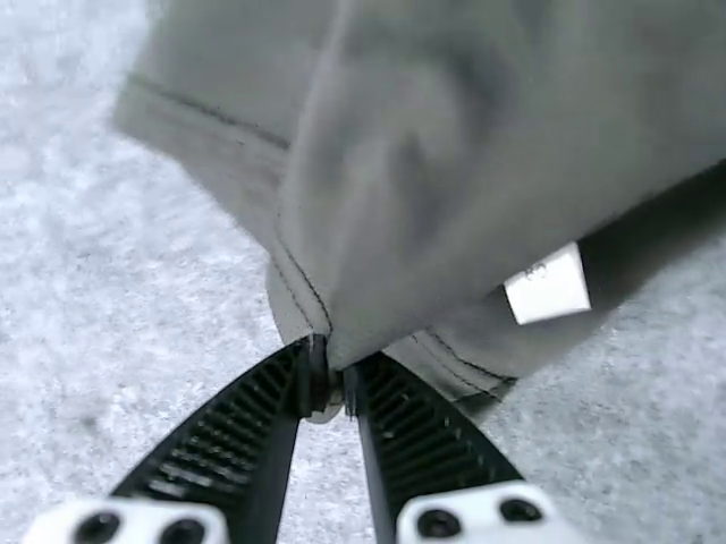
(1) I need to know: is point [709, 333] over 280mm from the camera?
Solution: nope
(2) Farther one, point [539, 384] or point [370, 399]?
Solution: point [539, 384]
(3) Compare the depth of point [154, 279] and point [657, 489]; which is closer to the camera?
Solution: point [657, 489]
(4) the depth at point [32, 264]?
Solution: approx. 211mm
